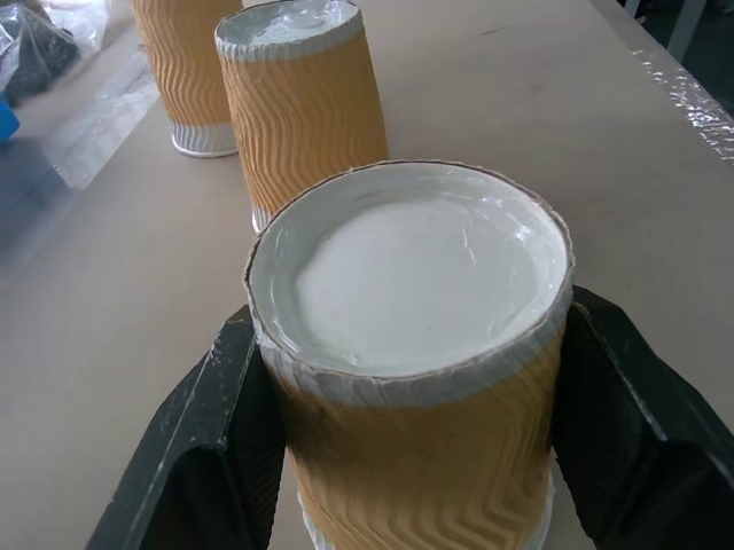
Prompt: How far is the surface at [312, 393] from the surface at [325, 198] in cm?
Response: Best guess: 4.2 cm.

Prompt: How far does the camera sit from the surface at [312, 393] in cm?
Response: Maybe 6.6 cm.

Prompt: distance the surface at [325, 291] and the surface at [481, 329]
(Unit: cm)
Response: I get 2.7 cm.

Prompt: Depth check: is the surface at [325, 198] in front of the surface at [142, 261] from the camera's point of view?
Response: Yep

Prompt: Next: the surface at [367, 157] or the surface at [325, 291], which is closer to the camera?
Response: I'd say the surface at [325, 291].

Prompt: Any idea how far the surface at [142, 261] is from the surface at [506, 325] in cm?
Response: My estimate is 18.6 cm.

Prompt: camera to the surface at [506, 325] distance pls
(Unit: cm)
Response: Depth: 6.5 cm.

